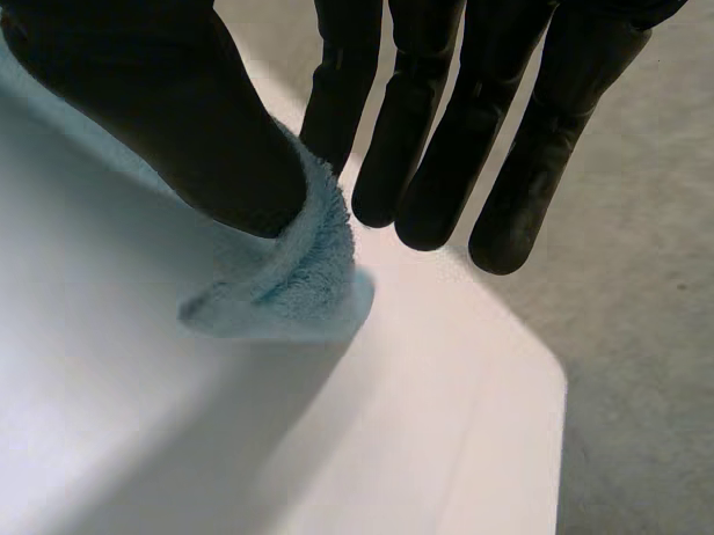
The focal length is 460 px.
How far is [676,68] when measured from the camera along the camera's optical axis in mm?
554

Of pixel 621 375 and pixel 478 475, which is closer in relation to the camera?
pixel 478 475

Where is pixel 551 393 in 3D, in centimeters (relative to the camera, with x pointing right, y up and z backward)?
(27.6, -17.9, -64.8)

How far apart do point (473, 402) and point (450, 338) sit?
86mm

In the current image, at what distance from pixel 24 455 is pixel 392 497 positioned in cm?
25.1

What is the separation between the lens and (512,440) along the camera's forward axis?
511 millimetres

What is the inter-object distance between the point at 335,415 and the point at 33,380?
8.41 inches

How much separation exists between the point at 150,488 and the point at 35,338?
116 mm

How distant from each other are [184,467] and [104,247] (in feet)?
0.586

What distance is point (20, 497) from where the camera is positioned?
231 mm

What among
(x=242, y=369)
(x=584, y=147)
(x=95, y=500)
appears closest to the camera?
(x=95, y=500)

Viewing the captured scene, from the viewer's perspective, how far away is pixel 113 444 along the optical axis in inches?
10.53

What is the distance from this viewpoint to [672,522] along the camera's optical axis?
749 millimetres

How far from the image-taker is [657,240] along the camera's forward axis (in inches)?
24.61

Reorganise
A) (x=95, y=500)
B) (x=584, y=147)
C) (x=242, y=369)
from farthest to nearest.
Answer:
(x=584, y=147)
(x=242, y=369)
(x=95, y=500)

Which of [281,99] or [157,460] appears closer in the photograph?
[157,460]

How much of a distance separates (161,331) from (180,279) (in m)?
0.055

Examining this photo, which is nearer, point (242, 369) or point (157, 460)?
point (157, 460)

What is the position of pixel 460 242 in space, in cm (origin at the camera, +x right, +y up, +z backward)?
(17.0, 4.1, -74.8)

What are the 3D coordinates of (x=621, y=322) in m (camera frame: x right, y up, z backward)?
(0.397, -0.082, -0.681)

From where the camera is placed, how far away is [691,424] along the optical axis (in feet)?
2.248

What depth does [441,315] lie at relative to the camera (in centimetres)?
59.6

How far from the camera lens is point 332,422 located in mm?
373
